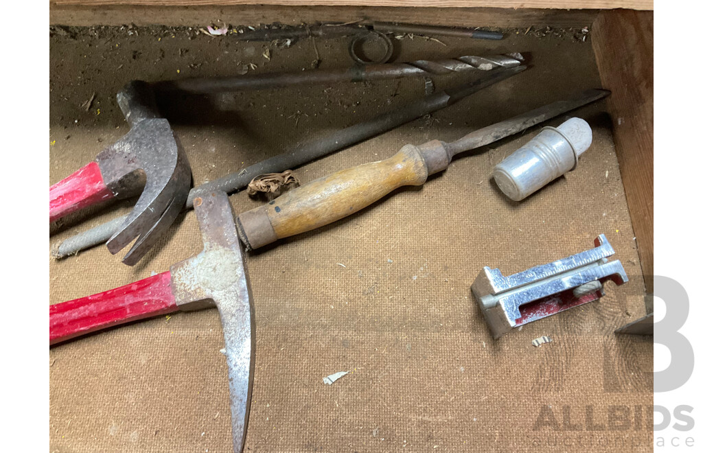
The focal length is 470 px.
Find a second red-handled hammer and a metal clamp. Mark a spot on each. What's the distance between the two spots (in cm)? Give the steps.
Second red-handled hammer: pixel (184, 295), depth ≈ 32.6 cm
Metal clamp: pixel (546, 288), depth ≈ 31.2 cm
Offset in the image plane ≈ 24.3 cm
Depth offset = 32.6 - 31.2 = 1.4 cm
Straight-line distance = sqrt(offset in the image plane^2 + depth offset^2) = sqrt(24.3^2 + 1.4^2) = 24.3 cm
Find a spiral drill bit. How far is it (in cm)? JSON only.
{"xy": [342, 73], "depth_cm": 41.0}
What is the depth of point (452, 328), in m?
0.343
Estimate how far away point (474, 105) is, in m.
0.407
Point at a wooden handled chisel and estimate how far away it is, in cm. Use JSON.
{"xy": [380, 179], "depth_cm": 34.9}
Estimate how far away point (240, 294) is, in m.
0.326
